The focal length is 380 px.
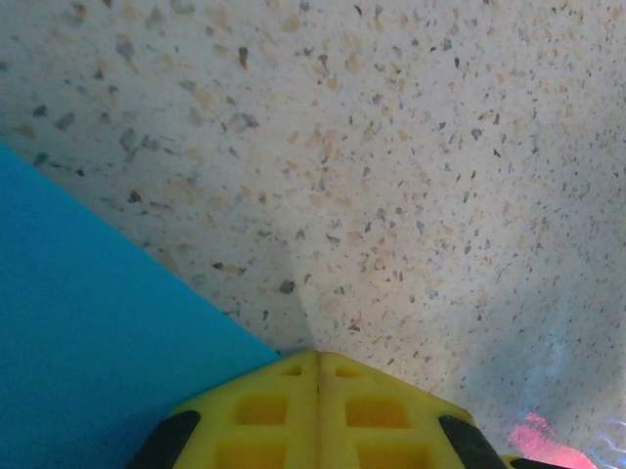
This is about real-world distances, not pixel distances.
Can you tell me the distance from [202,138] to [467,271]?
9.0cm

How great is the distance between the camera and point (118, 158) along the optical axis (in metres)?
0.064

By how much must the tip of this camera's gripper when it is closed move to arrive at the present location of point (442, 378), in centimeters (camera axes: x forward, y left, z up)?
(3.1, -4.1, -1.3)

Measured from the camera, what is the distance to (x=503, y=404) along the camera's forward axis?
14.9 cm

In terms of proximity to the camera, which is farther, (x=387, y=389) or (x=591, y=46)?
(x=591, y=46)

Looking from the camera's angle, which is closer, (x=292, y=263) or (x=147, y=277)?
(x=147, y=277)

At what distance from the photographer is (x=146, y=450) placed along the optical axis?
0.055 metres

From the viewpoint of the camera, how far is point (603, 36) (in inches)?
5.29

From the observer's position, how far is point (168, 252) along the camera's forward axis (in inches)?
2.79

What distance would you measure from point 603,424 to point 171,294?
258 millimetres

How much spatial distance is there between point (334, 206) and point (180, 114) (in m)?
0.038

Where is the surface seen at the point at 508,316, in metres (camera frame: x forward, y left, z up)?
(0.138, -0.071, -0.030)

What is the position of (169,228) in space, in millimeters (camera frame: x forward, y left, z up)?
(70, 26, 1)

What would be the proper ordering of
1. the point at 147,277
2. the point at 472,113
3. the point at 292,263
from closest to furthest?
the point at 147,277 < the point at 292,263 < the point at 472,113

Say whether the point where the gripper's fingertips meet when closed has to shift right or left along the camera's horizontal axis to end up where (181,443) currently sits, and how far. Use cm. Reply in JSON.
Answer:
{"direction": "left", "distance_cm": 2.1}

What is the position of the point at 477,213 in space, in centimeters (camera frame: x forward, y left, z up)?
(11.7, -5.1, 0.6)

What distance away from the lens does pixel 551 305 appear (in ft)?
0.503

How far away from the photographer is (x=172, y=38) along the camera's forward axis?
6.4 centimetres

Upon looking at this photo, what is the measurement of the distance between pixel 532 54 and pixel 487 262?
66 mm

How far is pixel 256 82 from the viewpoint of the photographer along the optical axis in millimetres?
73

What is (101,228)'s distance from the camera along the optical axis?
2.37 inches

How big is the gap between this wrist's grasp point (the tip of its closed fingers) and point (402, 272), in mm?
35

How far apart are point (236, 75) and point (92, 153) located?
0.029 metres

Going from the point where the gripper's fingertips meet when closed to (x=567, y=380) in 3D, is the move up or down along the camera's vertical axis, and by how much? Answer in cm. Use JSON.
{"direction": "down", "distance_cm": 3.5}

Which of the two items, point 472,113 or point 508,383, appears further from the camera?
point 508,383

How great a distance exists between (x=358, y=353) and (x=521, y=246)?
75 millimetres

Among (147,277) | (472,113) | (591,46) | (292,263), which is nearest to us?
(147,277)
